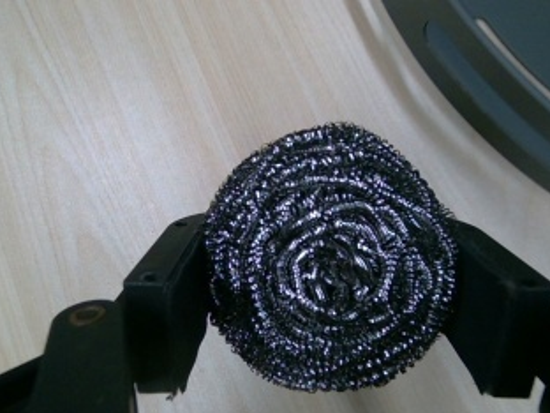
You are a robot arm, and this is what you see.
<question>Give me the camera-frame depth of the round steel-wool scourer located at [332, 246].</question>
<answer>approx. 6.8 centimeters</answer>
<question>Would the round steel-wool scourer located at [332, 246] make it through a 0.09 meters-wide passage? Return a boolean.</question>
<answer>true</answer>
